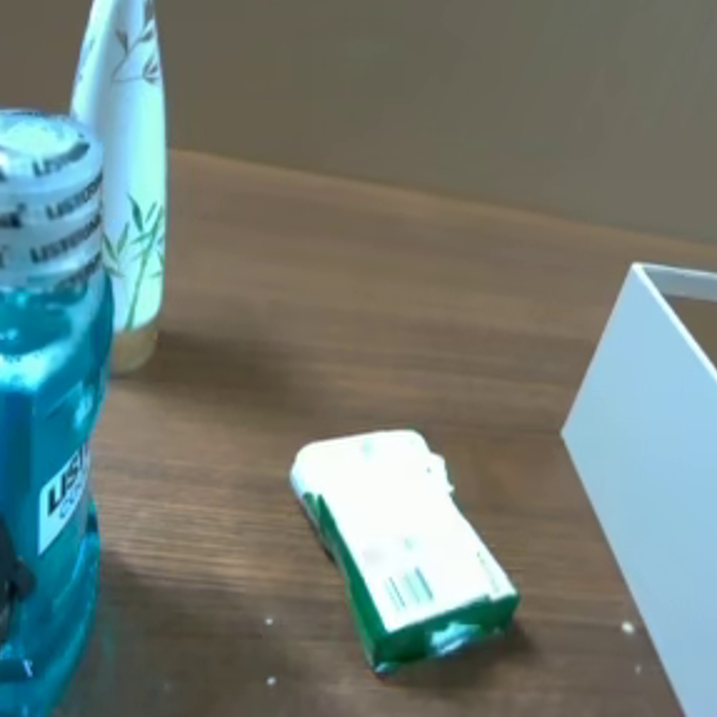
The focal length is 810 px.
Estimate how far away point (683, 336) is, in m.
0.318
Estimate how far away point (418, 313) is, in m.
0.482
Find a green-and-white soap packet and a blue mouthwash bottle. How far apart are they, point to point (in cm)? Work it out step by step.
Green-and-white soap packet: pixel (403, 543), depth ≈ 28.9 cm
Blue mouthwash bottle: pixel (16, 405), depth ≈ 17.3 cm
Gap in the image plane ≈ 10.7 cm
Depth gap = 28.9 − 17.3 = 11.6 cm
Straight-line distance = √(gap in the image plane² + depth gap²) = √(10.7² + 11.6²) = 15.8 cm
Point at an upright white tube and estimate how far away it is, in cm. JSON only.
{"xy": [126, 116], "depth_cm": 32.0}
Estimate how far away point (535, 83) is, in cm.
59.1
